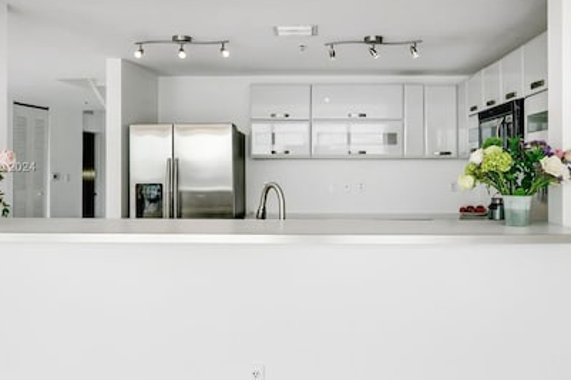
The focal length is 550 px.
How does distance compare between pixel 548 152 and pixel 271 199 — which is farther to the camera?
pixel 271 199

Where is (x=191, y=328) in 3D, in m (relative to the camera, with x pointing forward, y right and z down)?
(2.18, -0.36, 0.54)

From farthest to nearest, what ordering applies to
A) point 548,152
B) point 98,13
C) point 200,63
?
point 200,63, point 98,13, point 548,152

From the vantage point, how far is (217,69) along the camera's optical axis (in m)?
4.88

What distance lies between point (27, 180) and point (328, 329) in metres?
7.29

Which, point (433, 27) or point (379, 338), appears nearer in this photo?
point (379, 338)

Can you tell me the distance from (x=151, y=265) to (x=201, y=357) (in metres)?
0.41

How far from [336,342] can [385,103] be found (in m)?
3.20

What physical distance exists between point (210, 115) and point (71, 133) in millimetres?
4724

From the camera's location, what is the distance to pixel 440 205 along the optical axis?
17.3ft

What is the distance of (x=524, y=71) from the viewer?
10.9 ft

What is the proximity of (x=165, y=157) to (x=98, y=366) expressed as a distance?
8.41 feet

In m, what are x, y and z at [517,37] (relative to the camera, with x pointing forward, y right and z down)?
(3.57, 1.55, -1.02)

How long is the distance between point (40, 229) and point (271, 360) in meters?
0.99

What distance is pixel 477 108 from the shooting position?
14.4ft

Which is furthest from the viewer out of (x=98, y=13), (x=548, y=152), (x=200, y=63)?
(x=200, y=63)

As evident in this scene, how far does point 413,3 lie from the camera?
9.26ft

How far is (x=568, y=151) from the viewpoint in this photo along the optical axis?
195 cm

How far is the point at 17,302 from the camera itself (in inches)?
87.3

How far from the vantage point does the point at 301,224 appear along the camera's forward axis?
2241 millimetres

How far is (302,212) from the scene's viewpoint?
5.30 meters

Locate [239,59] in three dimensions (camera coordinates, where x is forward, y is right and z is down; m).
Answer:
(4.41, -0.36, -1.06)

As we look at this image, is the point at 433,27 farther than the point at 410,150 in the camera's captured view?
No
